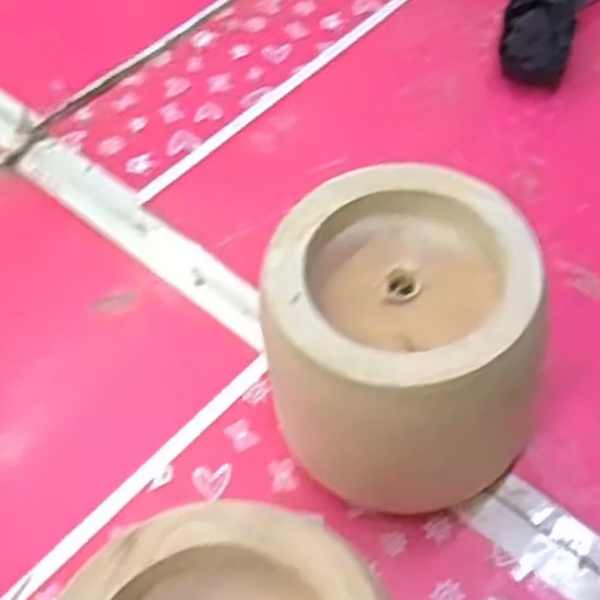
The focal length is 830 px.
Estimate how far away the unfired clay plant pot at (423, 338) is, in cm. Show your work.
Edge pixels: (403, 162), (403, 515)
True span ~ 17.1 cm
Span in the image = 515 - 162 = 353 px
Distance from the camera = focal length * true span / span in the image = 830 * 17.1 / 353 = 40.2 cm
